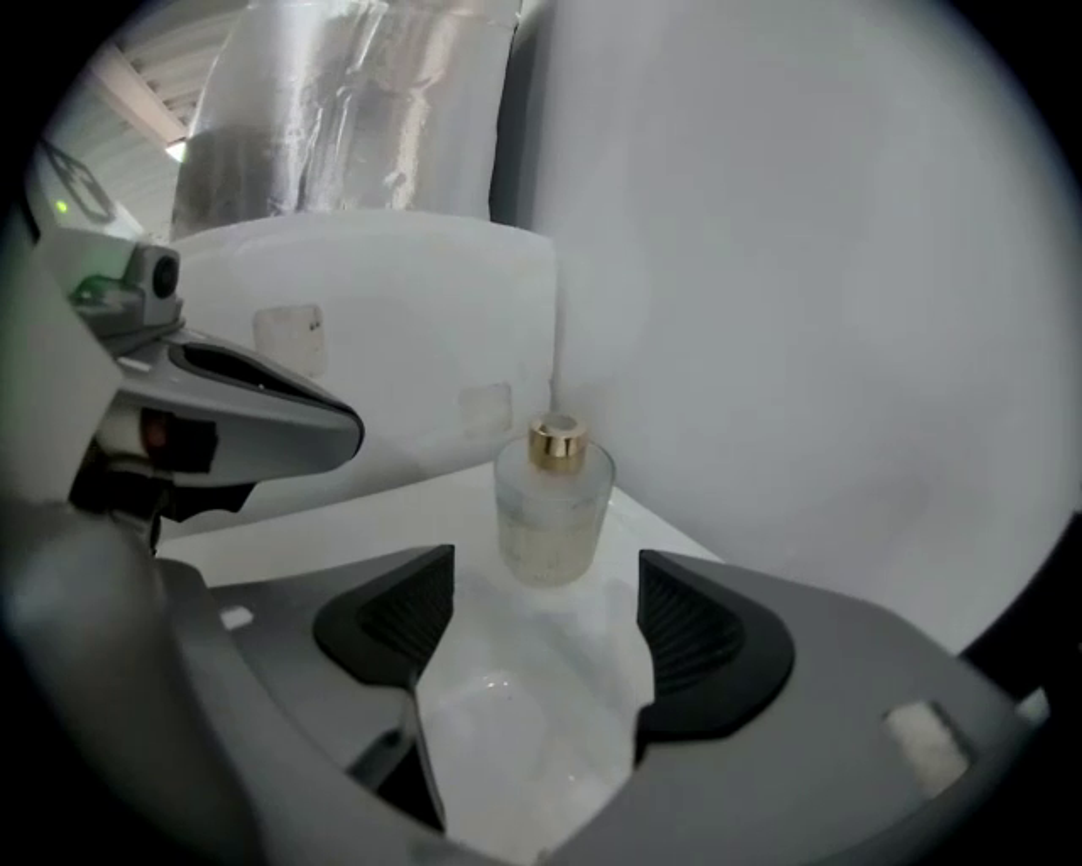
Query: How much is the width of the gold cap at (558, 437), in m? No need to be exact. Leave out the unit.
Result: 0.03
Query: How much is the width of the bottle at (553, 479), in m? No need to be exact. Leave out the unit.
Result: 0.05
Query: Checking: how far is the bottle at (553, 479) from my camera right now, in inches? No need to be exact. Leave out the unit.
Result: 5
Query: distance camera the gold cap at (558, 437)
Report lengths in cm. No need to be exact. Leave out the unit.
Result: 12
